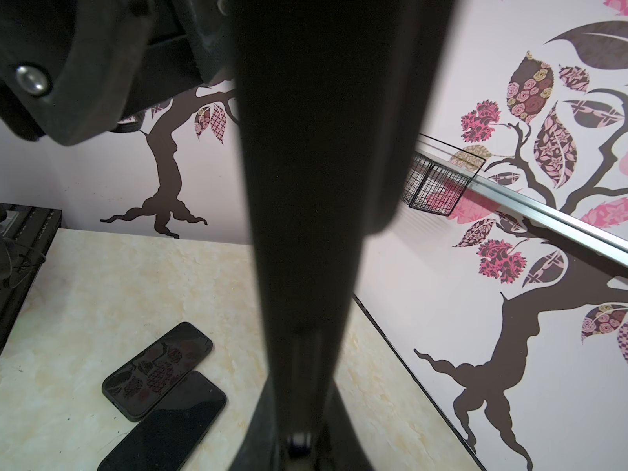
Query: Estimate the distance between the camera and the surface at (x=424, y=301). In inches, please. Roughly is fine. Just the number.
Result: 27
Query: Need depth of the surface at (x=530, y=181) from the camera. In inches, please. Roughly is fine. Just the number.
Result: 21
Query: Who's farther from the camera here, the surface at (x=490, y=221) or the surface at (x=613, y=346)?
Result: surface at (x=490, y=221)
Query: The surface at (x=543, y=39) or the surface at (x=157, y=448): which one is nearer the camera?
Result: surface at (x=157, y=448)
